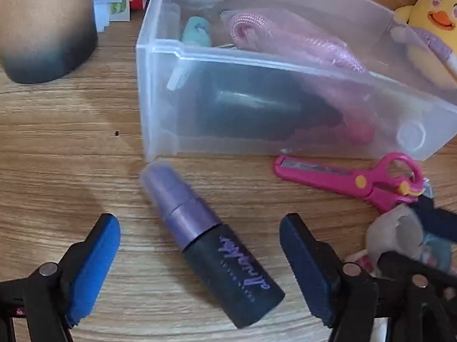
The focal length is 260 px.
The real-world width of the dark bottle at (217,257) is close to 2.3cm.
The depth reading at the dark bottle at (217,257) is 9.8cm.
